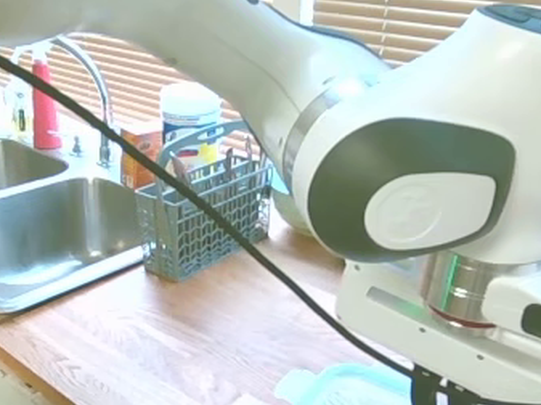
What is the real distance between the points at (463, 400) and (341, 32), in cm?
28.0
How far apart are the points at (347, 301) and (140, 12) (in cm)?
26.8
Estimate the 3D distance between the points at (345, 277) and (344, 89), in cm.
18.6
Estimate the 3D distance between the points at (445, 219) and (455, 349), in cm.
15.5
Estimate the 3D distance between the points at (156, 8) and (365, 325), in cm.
28.1
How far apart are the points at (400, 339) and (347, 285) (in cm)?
5.8
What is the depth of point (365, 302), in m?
0.492
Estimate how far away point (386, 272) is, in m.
0.463
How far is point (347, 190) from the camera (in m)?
0.316
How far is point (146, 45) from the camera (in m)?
0.365
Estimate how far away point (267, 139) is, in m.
0.401
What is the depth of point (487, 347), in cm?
43.3
